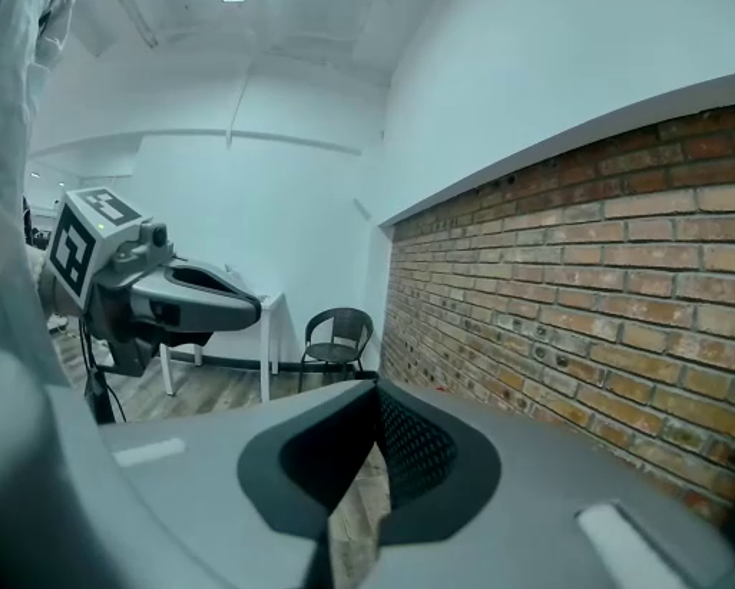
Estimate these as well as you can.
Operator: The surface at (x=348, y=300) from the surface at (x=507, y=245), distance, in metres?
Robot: approximately 1.457 metres
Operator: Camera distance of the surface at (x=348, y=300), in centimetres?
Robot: approximately 195.2 centimetres
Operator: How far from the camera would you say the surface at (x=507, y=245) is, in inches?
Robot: approximately 26.8 inches
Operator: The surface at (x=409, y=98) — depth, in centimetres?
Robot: approximately 122.6 centimetres
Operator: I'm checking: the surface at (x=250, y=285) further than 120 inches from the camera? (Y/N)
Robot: N
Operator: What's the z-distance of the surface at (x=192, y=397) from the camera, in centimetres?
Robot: approximately 129.6 centimetres
